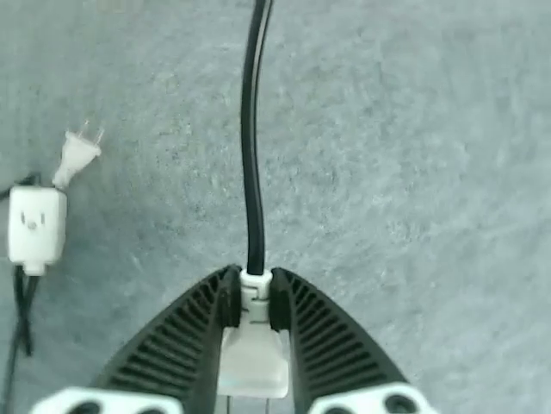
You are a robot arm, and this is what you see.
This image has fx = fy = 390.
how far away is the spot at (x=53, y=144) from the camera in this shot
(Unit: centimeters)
About 28.9 centimeters.
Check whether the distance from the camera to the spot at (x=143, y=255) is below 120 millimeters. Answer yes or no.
No.
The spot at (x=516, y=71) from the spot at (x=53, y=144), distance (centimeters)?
About 33.4 centimeters.
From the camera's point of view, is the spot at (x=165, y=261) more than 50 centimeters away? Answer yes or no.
No.
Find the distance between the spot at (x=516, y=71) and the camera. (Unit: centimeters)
About 26.7 centimeters.
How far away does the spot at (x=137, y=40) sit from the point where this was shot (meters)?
About 0.297 meters.
